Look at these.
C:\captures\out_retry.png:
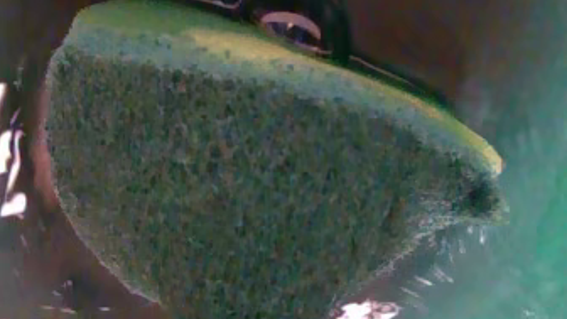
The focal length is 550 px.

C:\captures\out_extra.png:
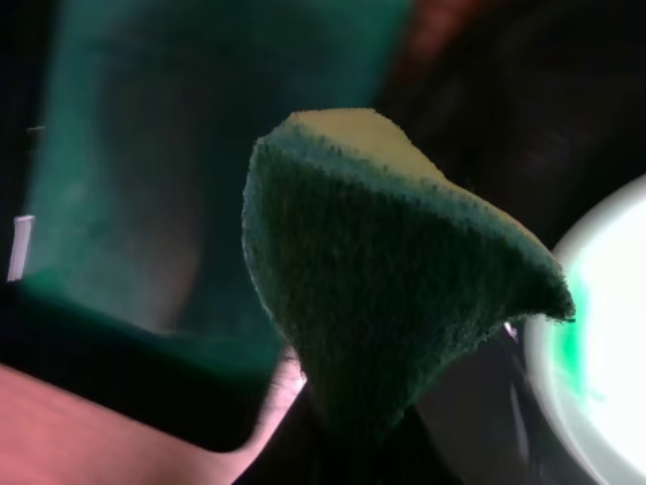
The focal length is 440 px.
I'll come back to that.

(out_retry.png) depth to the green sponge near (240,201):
7.2cm.
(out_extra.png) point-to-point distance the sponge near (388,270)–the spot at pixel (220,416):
23.8cm.
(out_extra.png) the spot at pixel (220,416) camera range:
26.8cm.
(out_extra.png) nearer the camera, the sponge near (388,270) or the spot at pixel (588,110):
The sponge near (388,270).
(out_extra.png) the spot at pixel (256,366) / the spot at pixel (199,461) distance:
8.7cm.
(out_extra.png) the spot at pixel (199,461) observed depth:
29.6cm.
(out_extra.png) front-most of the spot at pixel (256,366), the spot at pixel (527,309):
The spot at pixel (527,309).
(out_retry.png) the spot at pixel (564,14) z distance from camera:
9.2cm.
